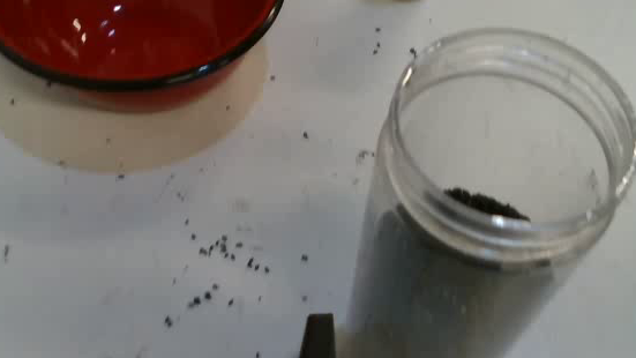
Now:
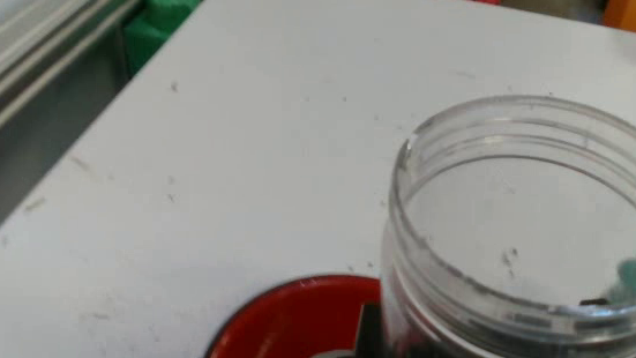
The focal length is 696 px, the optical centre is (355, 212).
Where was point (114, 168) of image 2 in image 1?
out of view
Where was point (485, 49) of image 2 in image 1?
out of view
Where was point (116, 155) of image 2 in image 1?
out of view
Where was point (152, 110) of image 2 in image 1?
out of view
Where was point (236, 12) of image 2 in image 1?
out of view
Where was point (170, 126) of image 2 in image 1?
out of view
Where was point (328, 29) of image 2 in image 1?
out of view
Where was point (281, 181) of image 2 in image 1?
out of view
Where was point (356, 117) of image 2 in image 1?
out of view
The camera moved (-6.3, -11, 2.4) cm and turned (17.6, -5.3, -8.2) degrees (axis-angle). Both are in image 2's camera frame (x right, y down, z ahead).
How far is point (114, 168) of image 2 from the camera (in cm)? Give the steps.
Same point in image 1: out of view, so can't triangulate
Depth ≈ 56.0 cm
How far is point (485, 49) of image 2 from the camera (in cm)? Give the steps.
Same point in image 1: out of view, so can't triangulate
Depth ≈ 75.1 cm
